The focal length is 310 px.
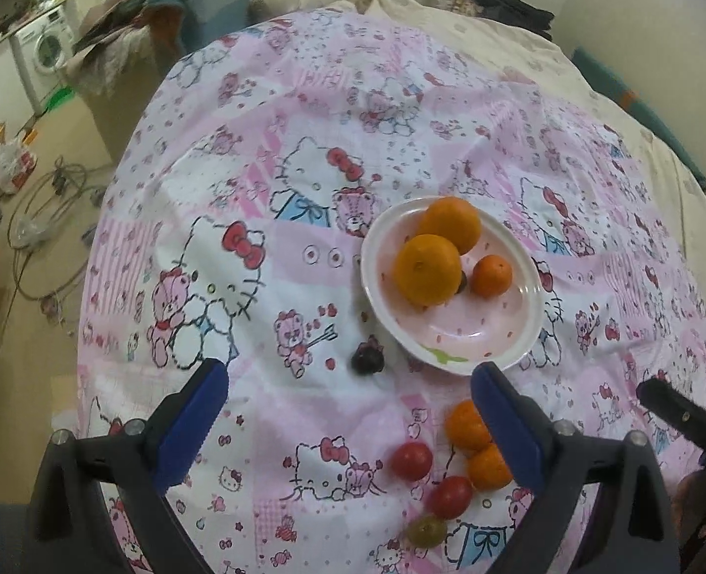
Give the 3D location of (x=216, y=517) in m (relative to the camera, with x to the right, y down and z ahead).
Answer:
(-0.094, 0.162, 0.151)

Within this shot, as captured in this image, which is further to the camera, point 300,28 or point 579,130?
point 579,130

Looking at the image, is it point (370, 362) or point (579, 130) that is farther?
point (579, 130)

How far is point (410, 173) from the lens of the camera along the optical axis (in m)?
0.335

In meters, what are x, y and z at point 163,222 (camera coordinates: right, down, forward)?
(-0.181, -0.060, 0.247)

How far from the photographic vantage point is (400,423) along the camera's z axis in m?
0.228

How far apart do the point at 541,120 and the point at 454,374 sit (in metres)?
0.488

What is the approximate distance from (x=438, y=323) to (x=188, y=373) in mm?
221

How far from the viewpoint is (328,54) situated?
426 mm

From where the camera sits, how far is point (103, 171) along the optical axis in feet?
2.882

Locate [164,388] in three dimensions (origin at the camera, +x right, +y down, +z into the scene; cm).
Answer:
(-14.1, 7.7, 18.9)

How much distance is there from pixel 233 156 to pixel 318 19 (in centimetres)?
41.9

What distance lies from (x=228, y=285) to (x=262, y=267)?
0.106 feet

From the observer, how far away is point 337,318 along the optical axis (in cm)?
25.6

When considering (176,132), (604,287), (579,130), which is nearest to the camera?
(176,132)

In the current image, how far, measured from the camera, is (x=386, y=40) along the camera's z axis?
477 millimetres

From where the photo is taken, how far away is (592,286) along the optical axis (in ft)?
1.056

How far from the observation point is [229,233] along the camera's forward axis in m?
0.250

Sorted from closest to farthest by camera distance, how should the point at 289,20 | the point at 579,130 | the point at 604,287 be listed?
the point at 604,287, the point at 289,20, the point at 579,130

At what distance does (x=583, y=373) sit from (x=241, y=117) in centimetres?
51.1

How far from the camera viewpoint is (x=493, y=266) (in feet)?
0.917

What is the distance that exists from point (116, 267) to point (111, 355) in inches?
3.61

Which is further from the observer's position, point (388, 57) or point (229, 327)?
point (388, 57)
